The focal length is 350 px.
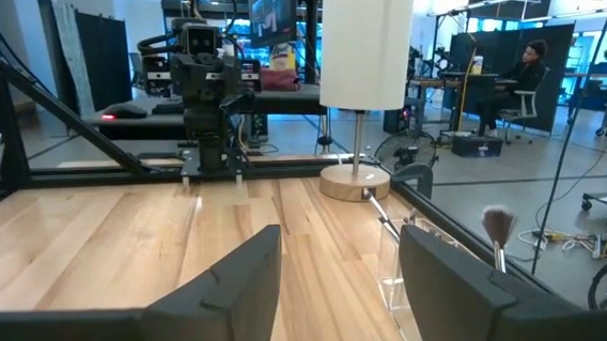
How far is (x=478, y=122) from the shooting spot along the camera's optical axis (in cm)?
471.4

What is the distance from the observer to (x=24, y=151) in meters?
0.653

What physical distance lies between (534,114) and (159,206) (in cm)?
544.5

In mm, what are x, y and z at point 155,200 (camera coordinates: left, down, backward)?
(265, 54, -623)

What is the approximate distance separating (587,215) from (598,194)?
1.329ft

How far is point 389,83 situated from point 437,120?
14.853 feet

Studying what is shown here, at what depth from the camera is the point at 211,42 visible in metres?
0.566

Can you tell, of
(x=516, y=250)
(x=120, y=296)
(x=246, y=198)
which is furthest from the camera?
(x=516, y=250)

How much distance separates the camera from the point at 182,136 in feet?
3.327

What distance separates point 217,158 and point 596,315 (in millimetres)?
715

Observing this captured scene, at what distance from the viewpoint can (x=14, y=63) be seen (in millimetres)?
611

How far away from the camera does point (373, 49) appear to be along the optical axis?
21.93 inches

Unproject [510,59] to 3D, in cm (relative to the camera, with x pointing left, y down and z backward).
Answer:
(-285.5, -153.3, -470.9)

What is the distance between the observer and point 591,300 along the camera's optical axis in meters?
1.571

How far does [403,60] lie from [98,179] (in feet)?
2.008

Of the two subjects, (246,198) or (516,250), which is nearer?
(246,198)

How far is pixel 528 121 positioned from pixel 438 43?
1.721m

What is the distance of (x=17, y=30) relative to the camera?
4.078m

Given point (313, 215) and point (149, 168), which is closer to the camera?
point (313, 215)

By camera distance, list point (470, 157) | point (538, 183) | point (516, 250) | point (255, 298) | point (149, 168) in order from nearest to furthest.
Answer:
point (255, 298) < point (149, 168) < point (516, 250) < point (538, 183) < point (470, 157)

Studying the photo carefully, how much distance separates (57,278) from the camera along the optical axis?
40.2cm

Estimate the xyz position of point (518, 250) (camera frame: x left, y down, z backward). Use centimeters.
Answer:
(-133.1, 49.5, -207.7)

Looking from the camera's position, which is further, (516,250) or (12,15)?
(12,15)
